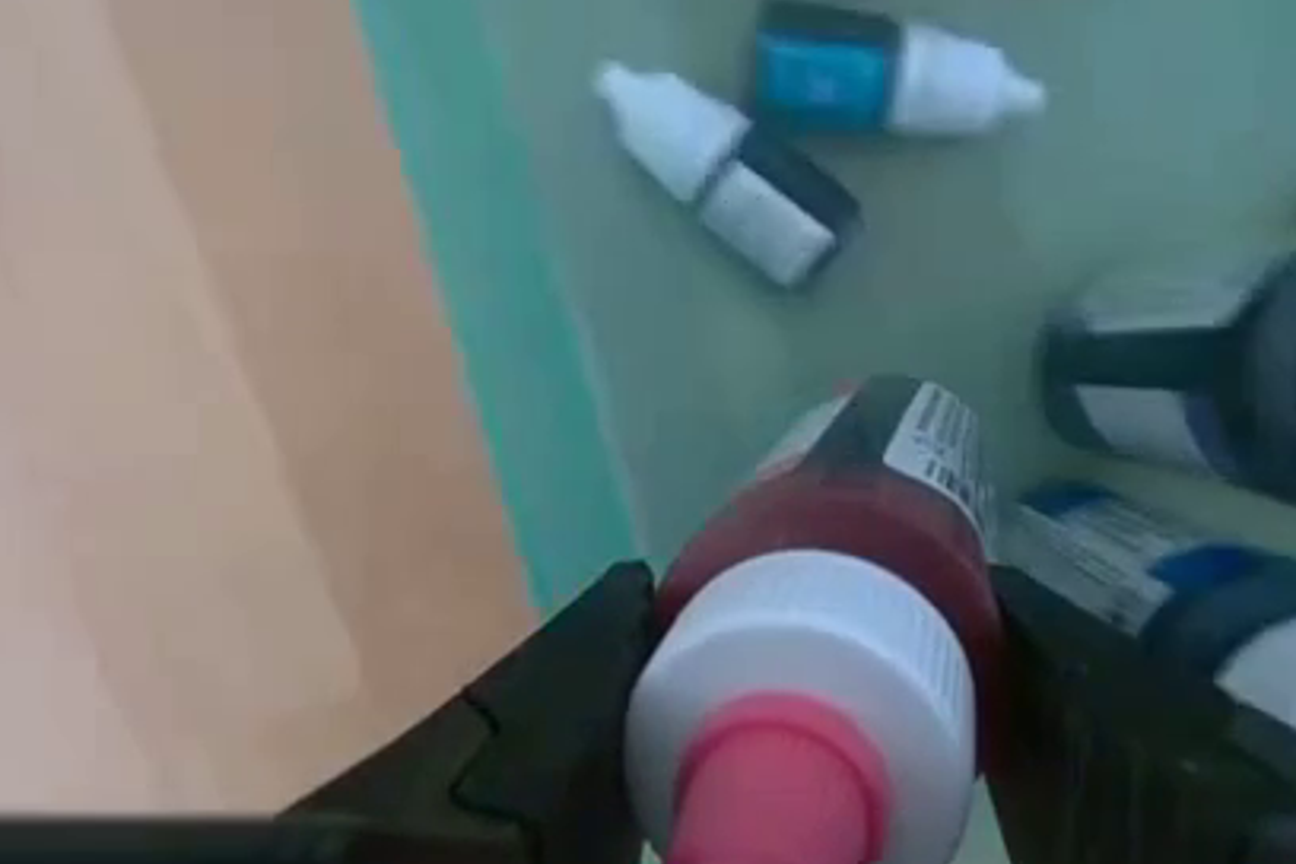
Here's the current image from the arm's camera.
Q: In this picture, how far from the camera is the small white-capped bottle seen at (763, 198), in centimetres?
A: about 17.1 centimetres
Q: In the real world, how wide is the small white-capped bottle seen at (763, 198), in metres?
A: about 0.017 metres
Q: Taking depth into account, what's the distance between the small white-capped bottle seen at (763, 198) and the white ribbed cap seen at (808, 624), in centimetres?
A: about 11.2 centimetres
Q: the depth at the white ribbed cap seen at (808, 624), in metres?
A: about 0.074 metres
